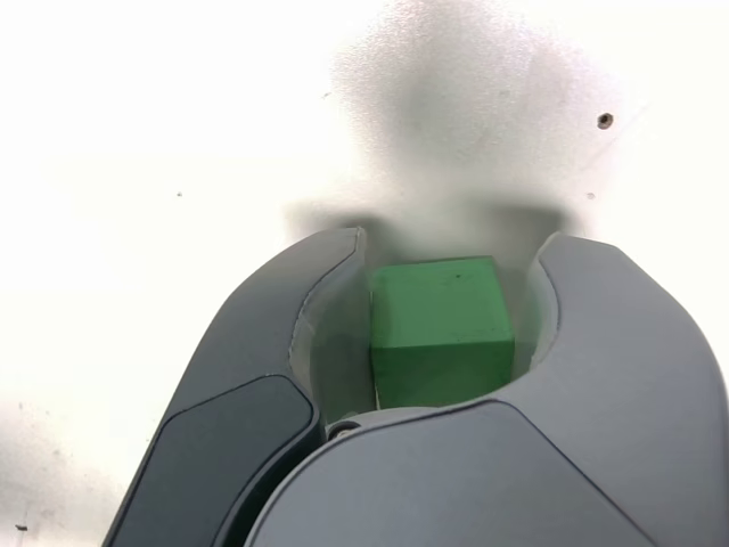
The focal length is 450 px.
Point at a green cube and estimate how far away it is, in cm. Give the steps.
Pixel: (439, 331)
Opposite edges: (372, 338), (510, 326)
Span in pixels = sqrt((510 - 372)^2 + (338 - 326)^2) = 139 px
Actual span ≈ 3.8 cm
Depth = focal length * actual span / span in pixels = 450 * 3.8 / 139 = 12.3 cm
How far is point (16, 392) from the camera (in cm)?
20.8
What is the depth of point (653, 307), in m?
0.076
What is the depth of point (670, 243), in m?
0.147
